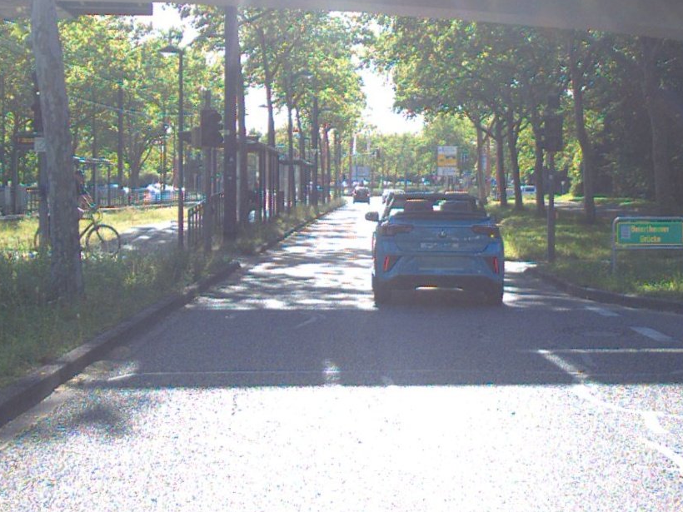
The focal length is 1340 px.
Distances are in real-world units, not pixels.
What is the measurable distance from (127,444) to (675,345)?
6.78 m

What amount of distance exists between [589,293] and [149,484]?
13433 millimetres

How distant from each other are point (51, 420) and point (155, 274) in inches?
402

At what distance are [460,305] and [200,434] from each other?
9605mm

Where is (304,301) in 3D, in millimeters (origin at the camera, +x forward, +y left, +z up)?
(18169, 493, -581)

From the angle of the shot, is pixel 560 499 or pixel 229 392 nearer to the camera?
pixel 560 499

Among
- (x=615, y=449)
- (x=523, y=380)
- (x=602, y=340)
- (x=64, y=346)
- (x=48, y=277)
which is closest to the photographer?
(x=615, y=449)

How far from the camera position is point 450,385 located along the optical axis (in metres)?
10.2

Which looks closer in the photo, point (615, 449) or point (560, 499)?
point (560, 499)

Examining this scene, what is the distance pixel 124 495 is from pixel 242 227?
28698 millimetres

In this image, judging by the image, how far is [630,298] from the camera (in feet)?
60.0

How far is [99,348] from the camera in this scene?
1191cm

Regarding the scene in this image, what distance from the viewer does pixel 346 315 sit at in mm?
16303

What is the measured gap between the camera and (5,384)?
31.6 feet

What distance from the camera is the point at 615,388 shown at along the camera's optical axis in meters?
10.2

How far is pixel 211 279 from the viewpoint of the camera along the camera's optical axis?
67.0 feet

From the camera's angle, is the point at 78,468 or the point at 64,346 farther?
the point at 64,346

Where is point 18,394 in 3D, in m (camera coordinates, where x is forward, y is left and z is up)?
(9.09, 2.15, -0.88)

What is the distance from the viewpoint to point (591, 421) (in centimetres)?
881

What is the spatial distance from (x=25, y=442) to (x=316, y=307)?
30.6 ft

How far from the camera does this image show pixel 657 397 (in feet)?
31.9

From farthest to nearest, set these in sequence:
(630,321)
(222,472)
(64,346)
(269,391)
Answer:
(630,321) → (64,346) → (269,391) → (222,472)

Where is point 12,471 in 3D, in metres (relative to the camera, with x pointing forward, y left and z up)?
(7.25, 1.74, -1.09)
